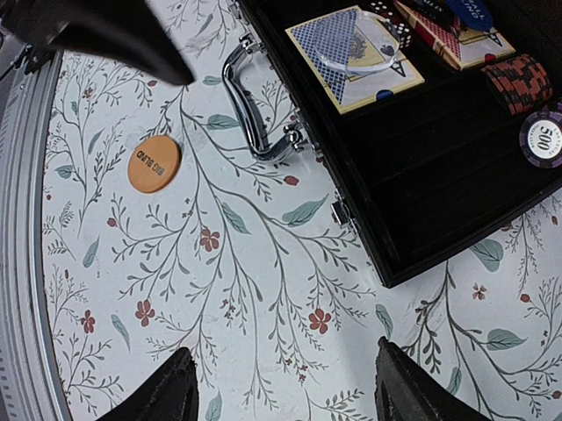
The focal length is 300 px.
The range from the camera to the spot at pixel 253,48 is 20.3 cm.
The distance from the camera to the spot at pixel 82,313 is 20.0 cm.
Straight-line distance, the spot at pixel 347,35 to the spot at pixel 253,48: 7.0 cm.
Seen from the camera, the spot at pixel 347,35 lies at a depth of 18.8 cm.
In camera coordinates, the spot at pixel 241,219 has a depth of 19.5 cm.
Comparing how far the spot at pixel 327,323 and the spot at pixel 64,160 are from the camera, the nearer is the spot at pixel 327,323.
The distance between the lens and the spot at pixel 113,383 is 18.1 cm.
